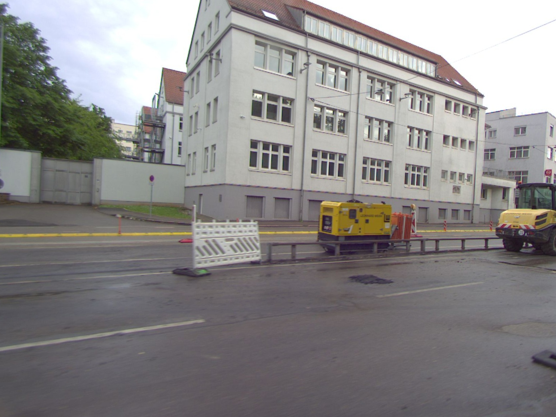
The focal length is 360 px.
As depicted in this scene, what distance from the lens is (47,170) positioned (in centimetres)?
3333

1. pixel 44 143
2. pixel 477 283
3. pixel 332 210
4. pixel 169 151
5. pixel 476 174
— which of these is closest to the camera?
pixel 477 283

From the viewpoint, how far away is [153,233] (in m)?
15.2

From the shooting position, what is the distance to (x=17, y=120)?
36.1 metres

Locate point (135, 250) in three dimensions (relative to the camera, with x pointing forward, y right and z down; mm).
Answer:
(10094, -3902, 1117)

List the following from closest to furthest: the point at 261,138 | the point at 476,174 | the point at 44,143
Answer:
the point at 261,138
the point at 44,143
the point at 476,174

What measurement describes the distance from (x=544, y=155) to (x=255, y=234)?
205 ft

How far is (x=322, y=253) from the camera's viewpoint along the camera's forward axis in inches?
405

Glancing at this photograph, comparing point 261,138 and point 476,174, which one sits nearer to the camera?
point 261,138

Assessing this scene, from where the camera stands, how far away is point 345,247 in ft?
35.8

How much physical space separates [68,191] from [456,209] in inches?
1592

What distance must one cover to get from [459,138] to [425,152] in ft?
22.7

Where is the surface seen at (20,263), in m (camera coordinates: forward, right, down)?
(8.21, -5.62, 1.15)

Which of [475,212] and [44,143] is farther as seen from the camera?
[475,212]

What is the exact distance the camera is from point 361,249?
11.3 m

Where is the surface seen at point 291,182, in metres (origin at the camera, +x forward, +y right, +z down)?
(29.46, 1.18, -2.11)

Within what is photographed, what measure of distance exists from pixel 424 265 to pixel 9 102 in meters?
35.1

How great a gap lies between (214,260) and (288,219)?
810 inches

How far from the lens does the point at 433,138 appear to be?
3756 cm

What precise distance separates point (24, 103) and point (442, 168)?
136 feet

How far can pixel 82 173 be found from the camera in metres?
34.5

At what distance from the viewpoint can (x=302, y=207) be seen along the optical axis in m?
30.1

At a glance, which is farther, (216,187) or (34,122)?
(34,122)
